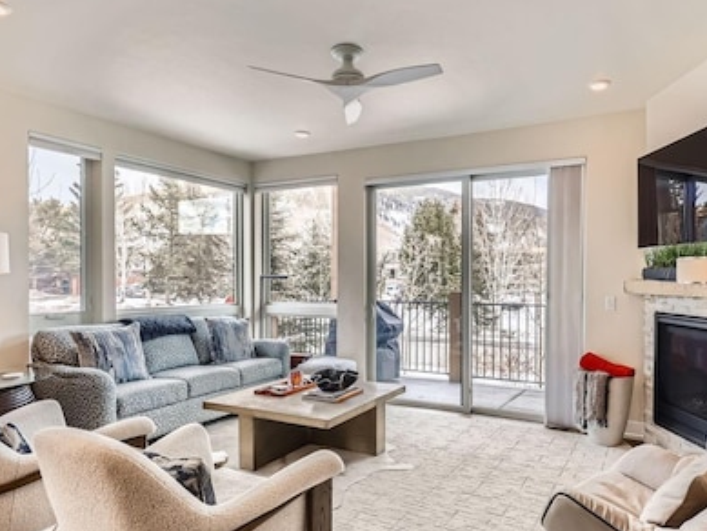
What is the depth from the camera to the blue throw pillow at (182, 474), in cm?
162.3
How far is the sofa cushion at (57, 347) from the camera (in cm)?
371.3
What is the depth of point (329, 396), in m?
3.381
